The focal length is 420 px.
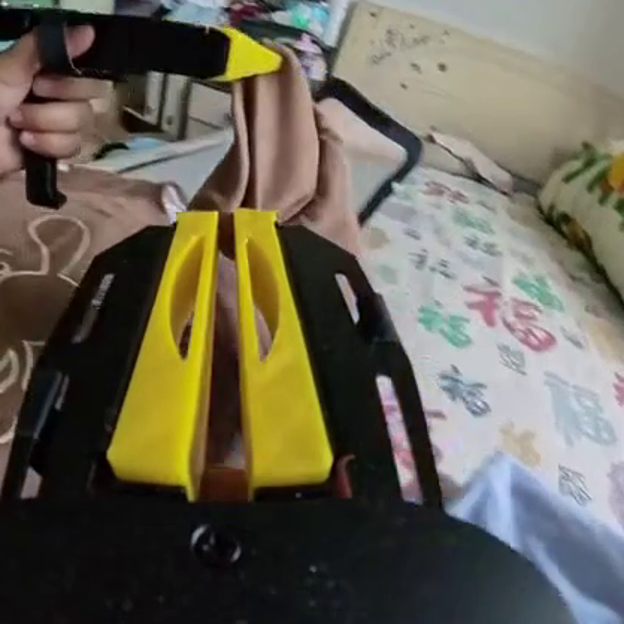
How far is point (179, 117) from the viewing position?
218.5 centimetres

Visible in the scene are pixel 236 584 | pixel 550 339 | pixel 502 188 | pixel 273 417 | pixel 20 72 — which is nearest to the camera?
pixel 236 584

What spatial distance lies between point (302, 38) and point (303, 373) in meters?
2.22

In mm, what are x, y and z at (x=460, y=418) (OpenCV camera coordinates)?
(214, 156, 596)

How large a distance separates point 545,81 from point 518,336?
1786 millimetres

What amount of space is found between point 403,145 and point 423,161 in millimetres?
129

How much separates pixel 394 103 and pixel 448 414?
2.04m

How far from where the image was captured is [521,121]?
1.98m

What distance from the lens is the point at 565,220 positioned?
1.52m

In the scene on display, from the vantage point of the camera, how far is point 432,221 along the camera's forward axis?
4.039ft

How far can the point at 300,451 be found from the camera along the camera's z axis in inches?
2.69

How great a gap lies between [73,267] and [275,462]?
0.59 m

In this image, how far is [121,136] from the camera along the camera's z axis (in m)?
2.12

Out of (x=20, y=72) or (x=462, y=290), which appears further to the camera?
(x=462, y=290)

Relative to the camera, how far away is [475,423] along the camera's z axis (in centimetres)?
59.6

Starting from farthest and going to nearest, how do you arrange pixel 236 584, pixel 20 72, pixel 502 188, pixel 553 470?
1. pixel 502 188
2. pixel 553 470
3. pixel 20 72
4. pixel 236 584

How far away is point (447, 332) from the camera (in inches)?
29.99

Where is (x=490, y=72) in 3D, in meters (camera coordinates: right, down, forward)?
(1.008, -1.187, 1.922)

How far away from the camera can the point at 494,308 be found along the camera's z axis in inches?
35.09

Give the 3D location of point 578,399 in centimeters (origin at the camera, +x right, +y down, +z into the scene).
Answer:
(49.1, 17.8, 71.3)

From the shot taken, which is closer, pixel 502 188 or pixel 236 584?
pixel 236 584

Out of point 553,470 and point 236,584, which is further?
point 553,470

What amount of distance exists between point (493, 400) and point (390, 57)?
208.6cm
